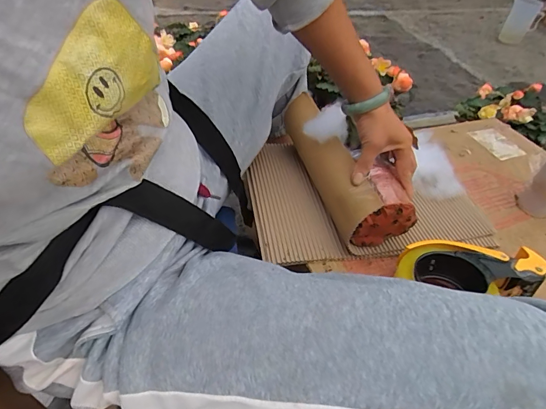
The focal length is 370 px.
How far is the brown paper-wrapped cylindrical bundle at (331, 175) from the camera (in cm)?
53.8
